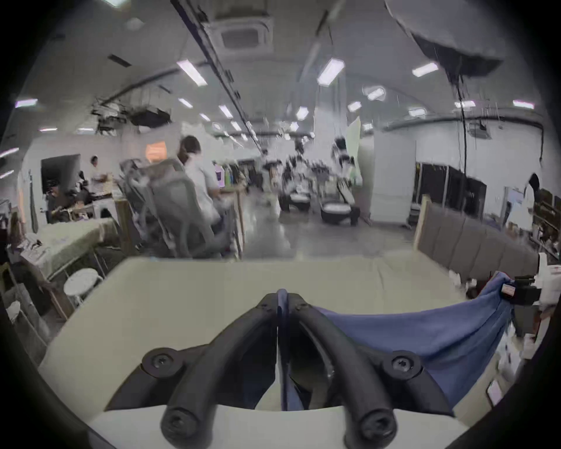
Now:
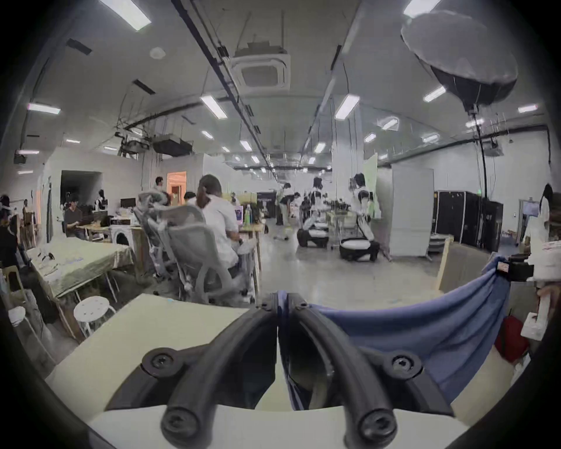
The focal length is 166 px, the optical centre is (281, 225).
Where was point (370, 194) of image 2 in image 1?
[351, 158]
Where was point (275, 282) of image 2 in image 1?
[259, 245]
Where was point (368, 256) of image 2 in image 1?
[349, 220]
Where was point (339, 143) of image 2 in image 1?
[322, 108]
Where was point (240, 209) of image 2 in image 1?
[221, 171]
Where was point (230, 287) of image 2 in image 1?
[213, 244]
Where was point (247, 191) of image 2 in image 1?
[228, 158]
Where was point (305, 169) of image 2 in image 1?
[287, 136]
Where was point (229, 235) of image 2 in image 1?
[210, 194]
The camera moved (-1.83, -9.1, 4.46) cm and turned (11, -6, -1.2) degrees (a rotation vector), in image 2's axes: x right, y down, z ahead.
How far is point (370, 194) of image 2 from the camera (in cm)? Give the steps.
Match in image 1: (351, 158)
Lens distortion: too large to triangulate
Depth ≈ 254.6 cm
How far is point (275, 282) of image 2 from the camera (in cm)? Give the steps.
Match in image 1: (259, 245)
Lens distortion: small
With the camera's turn undone = (259, 245) rotated by (-11, 6, 1.2) degrees = (275, 278)
Parallax in y = 278 − 282 = -4 px, too small to triangulate
Depth ≈ 212.0 cm
